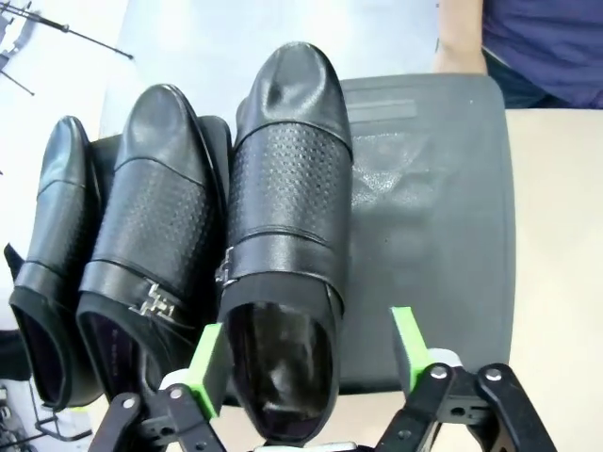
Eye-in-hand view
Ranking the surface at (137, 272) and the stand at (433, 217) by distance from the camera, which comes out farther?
Ranking the surface at (137, 272) and the stand at (433, 217) by depth, the farther comes out as the stand at (433, 217).
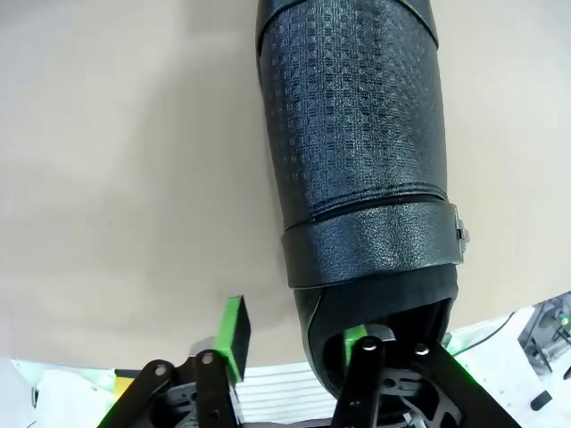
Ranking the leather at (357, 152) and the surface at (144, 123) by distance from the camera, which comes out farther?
Ranking the leather at (357, 152) and the surface at (144, 123) by depth, the farther comes out as the surface at (144, 123).
